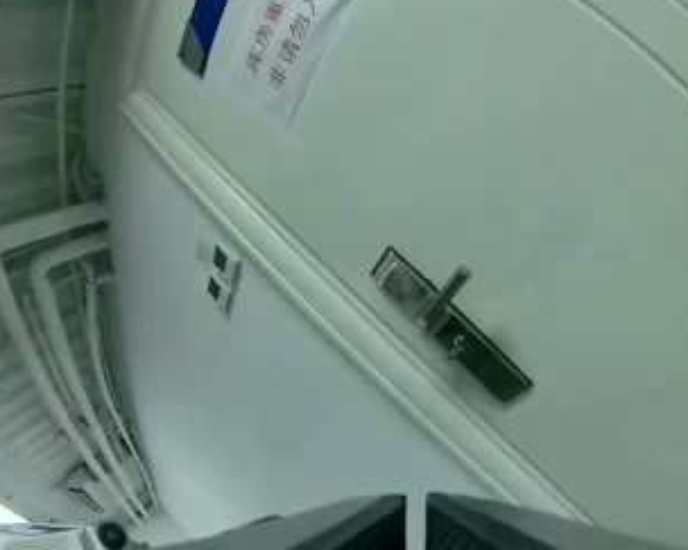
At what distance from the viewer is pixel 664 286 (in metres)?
0.312

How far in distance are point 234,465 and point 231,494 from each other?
43.1 centimetres

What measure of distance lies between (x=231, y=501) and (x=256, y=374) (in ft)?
4.229

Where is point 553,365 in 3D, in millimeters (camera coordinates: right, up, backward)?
(310, -130, -434)

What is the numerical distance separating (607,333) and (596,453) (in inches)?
9.28

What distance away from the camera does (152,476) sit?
10.145 ft

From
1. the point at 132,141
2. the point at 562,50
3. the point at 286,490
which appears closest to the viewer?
the point at 562,50

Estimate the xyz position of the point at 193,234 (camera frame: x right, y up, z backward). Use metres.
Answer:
(-0.390, 0.110, -0.890)

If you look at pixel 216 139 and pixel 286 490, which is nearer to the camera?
pixel 216 139

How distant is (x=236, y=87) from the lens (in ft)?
2.102

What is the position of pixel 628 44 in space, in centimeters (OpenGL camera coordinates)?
(29.6, 27.6, -27.1)

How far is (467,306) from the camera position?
0.495 m

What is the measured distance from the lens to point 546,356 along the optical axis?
437 millimetres

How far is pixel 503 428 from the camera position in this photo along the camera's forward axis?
520 mm

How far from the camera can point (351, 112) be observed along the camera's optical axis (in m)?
0.512

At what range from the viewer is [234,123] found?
0.673 metres

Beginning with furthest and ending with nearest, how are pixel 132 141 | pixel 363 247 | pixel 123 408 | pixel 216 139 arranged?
pixel 123 408
pixel 132 141
pixel 216 139
pixel 363 247

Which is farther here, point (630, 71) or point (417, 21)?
point (417, 21)

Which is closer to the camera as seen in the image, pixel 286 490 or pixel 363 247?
pixel 363 247

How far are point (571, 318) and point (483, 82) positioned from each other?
0.335 m

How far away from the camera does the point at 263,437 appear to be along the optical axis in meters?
1.071

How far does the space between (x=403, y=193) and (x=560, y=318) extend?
29.0cm

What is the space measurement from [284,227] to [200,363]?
719 millimetres
